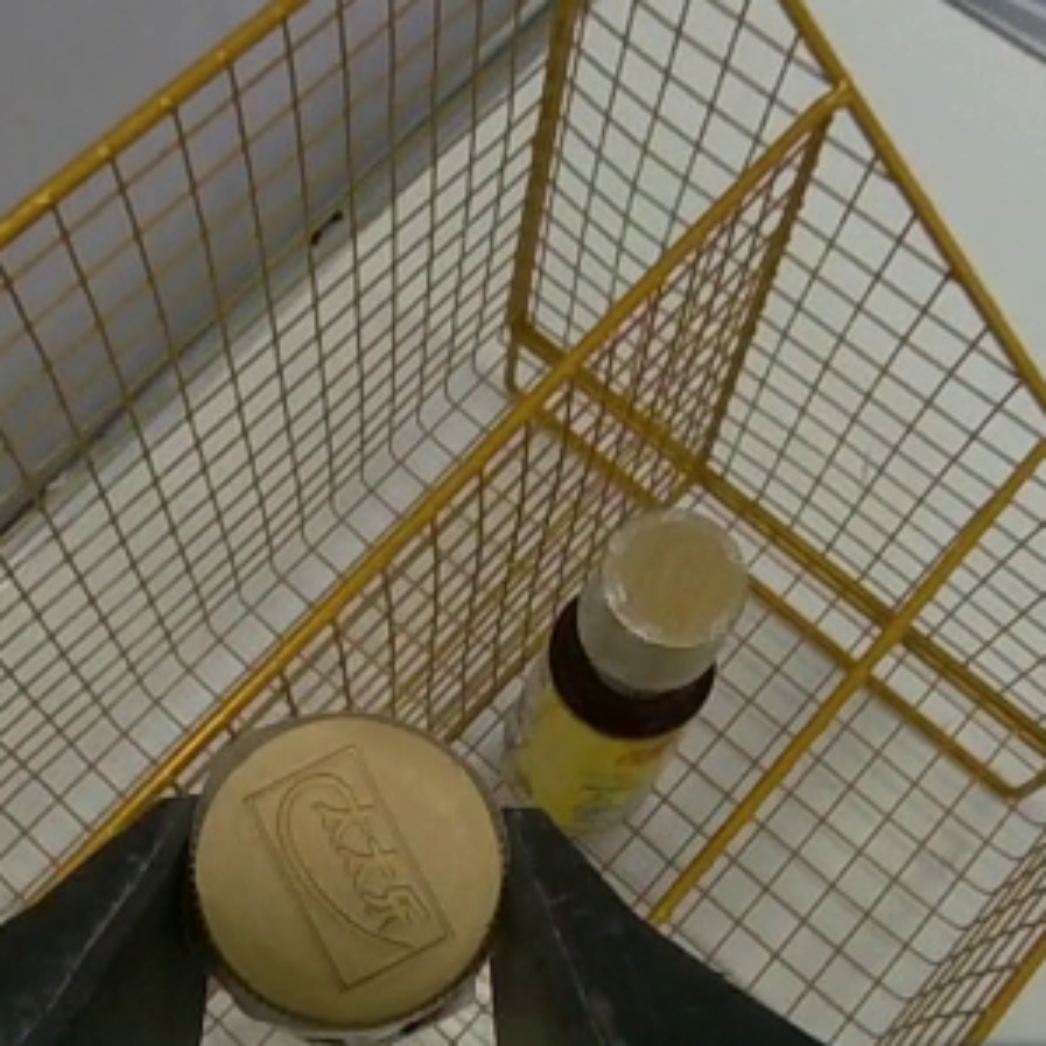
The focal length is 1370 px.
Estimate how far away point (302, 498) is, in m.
0.477
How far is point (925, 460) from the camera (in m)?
0.471
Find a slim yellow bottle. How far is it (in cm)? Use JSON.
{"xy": [617, 690], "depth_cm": 27.5}
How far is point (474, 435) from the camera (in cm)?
48.3
